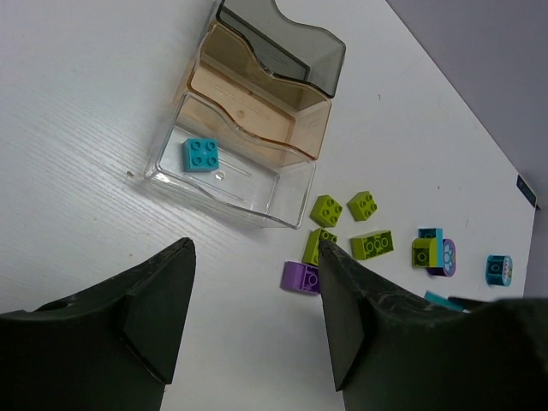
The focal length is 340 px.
> Facing the camera, which way do I nudge the purple lego located at (300, 277) so it gets nearer the teal-blue lego located at (200, 151), my left or right?
right
> If I poke the right side of the teal-blue lego located at (200, 151), as seen in the image, does it move closer to the purple lego located at (300, 277)?
no
